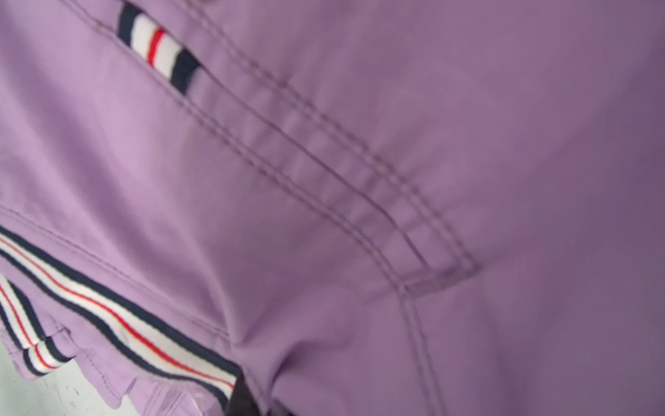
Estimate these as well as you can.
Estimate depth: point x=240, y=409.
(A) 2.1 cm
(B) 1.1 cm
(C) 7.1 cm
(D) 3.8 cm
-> C
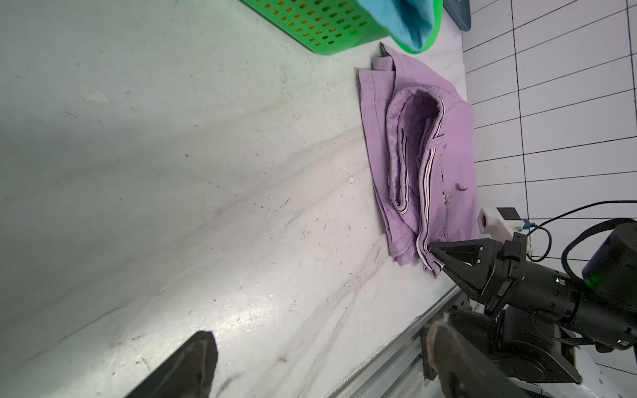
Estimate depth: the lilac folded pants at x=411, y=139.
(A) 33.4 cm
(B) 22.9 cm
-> A
